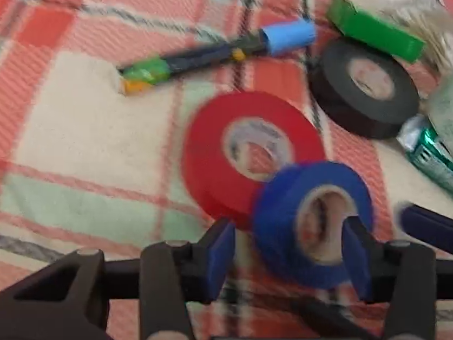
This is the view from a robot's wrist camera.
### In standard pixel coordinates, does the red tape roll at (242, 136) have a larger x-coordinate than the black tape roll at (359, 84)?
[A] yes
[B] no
B

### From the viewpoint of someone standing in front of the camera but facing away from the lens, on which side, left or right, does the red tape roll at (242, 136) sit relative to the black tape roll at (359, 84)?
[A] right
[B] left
B

